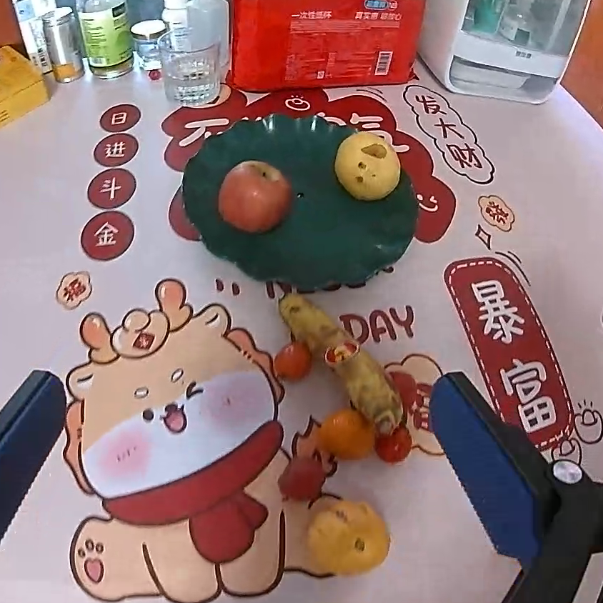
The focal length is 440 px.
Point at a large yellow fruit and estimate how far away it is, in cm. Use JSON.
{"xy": [366, 166], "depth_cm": 41.1}
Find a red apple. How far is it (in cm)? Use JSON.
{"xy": [254, 198], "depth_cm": 38.5}
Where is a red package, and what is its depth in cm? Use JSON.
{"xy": [290, 40], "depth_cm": 51.5}
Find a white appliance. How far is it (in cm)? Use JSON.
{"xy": [509, 1], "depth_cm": 48.6}
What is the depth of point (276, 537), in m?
0.263
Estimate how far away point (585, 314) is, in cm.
37.0
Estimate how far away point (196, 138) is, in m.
0.519
